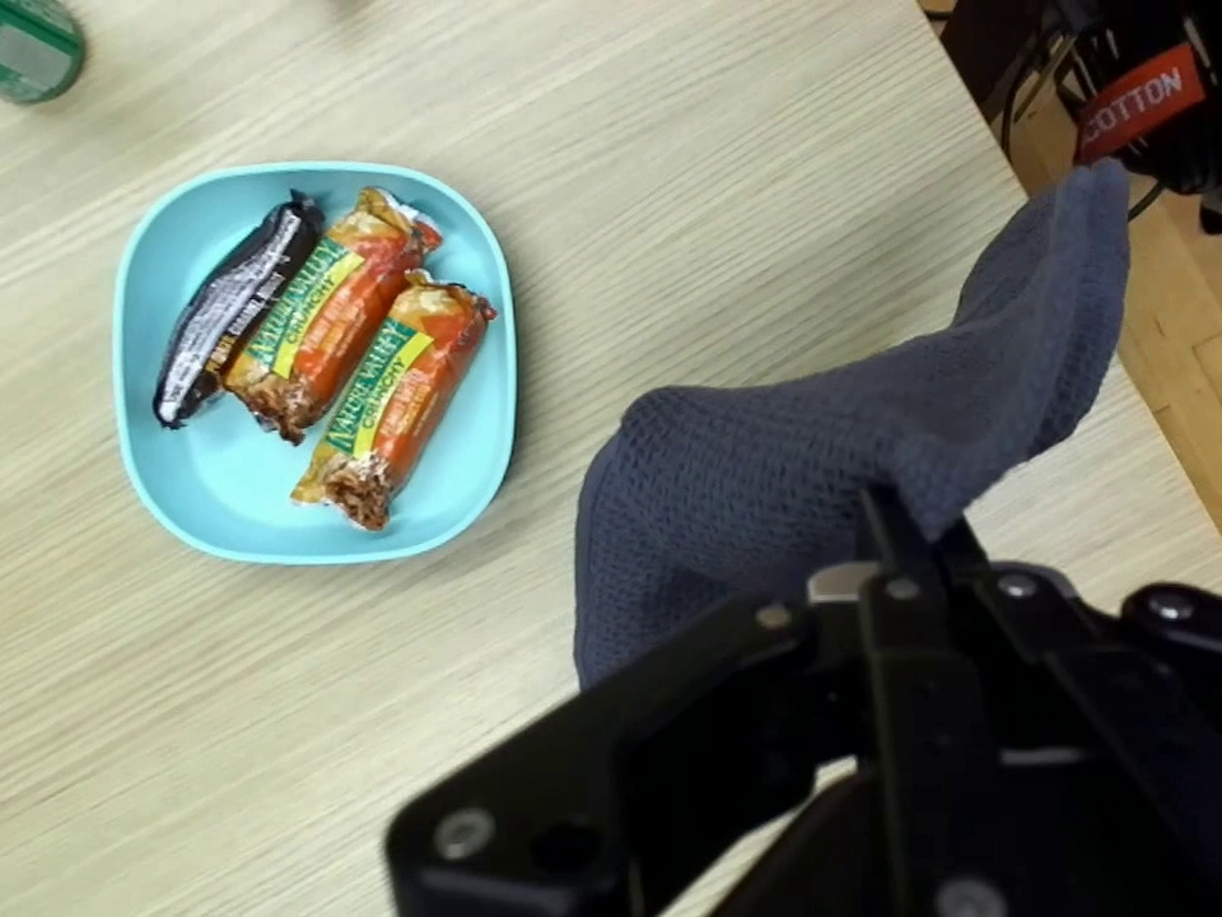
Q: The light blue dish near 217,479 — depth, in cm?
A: 45.9 centimeters
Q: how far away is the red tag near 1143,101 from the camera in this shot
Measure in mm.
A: 480 millimeters
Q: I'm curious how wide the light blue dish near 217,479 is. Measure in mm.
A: 184 millimeters
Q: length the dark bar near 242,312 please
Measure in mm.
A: 123 millimeters
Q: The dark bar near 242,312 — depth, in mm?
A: 437 millimeters
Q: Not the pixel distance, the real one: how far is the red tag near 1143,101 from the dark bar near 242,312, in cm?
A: 45.9 centimeters
